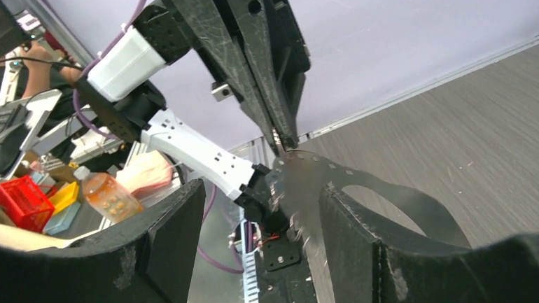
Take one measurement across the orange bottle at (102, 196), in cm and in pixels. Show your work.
True size ≈ 8.1 cm
Edge pixels: (93, 207), (116, 182)
Size in pixels = sqrt((116 - 93)^2 + (207 - 182)^2) = 34 px
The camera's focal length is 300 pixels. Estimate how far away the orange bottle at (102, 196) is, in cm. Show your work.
Depth = focal length * true size / size in pixels = 300 * 8.1 / 34 = 71.5 cm
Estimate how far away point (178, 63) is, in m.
0.705
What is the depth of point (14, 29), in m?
0.559
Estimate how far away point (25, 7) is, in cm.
58.0
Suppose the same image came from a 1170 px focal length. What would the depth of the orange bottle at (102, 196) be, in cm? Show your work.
Depth = focal length * true size / size in pixels = 1170 * 8.1 / 34 = 278.7 cm
